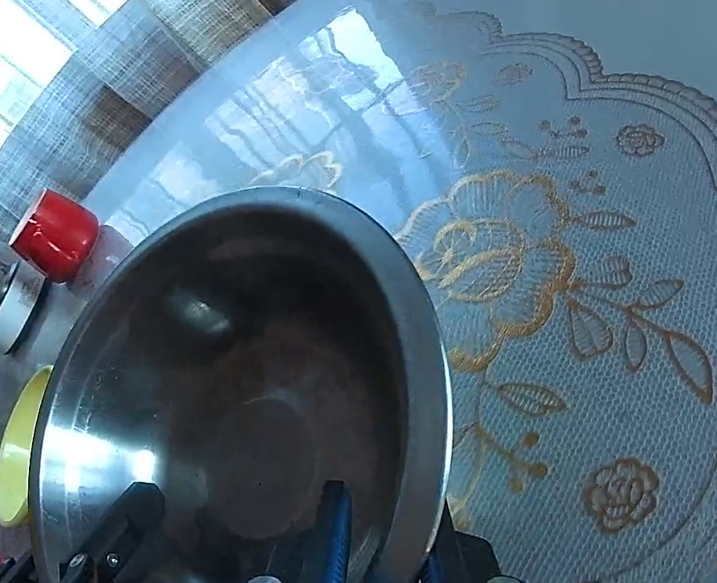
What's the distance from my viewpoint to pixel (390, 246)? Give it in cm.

about 12.8 centimeters

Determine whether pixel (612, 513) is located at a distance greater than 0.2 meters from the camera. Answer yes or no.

no

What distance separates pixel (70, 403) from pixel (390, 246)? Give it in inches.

about 5.7 inches

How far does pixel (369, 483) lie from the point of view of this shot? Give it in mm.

about 140 millimeters

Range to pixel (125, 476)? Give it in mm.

about 168 millimeters

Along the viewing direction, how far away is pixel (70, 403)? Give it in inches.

about 6.6 inches

